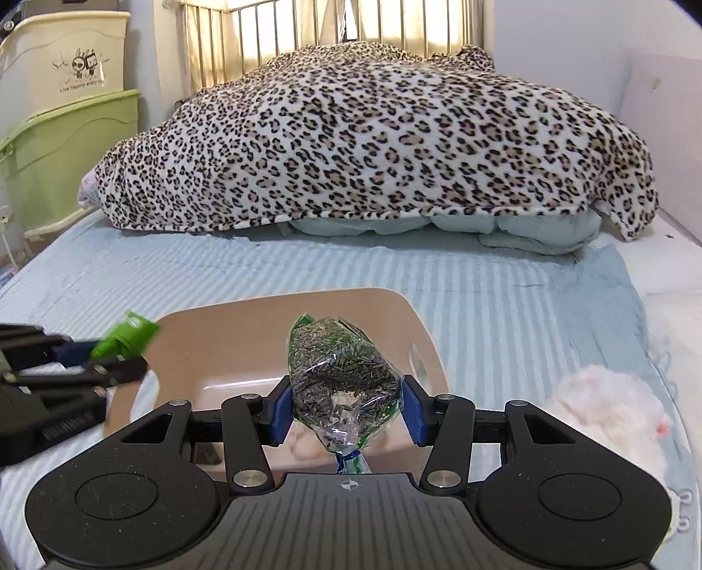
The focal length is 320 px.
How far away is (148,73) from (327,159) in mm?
1313

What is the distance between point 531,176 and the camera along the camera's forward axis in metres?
0.484

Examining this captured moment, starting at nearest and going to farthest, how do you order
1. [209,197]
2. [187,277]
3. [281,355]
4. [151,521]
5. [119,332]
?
[151,521] < [119,332] < [281,355] < [187,277] < [209,197]

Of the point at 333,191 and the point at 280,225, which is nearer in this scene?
the point at 333,191

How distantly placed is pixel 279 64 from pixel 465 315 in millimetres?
1369

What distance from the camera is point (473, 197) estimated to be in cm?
54.3

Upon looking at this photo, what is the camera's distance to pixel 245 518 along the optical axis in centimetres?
4.6

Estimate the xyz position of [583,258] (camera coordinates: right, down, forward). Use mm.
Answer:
(490, -105, 555)

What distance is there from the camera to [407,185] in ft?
1.837

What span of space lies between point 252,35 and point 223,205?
5.242ft

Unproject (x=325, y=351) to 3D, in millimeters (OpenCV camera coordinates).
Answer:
(-9, 17, 126)

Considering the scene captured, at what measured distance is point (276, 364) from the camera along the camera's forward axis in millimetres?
397

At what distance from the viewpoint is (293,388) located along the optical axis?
0.120 metres

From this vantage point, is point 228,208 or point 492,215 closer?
point 492,215

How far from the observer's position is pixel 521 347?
41.6 centimetres

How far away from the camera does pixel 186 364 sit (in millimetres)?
373

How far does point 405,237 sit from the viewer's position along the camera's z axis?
2.232 feet

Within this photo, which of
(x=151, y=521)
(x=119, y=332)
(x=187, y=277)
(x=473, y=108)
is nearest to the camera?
(x=151, y=521)

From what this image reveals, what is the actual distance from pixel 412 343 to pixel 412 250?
33.9cm

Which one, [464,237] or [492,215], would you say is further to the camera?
[464,237]

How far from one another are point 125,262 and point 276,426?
0.784 metres

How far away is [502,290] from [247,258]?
1.572ft

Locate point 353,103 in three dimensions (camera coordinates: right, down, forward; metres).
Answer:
(0.007, -0.386, 0.533)
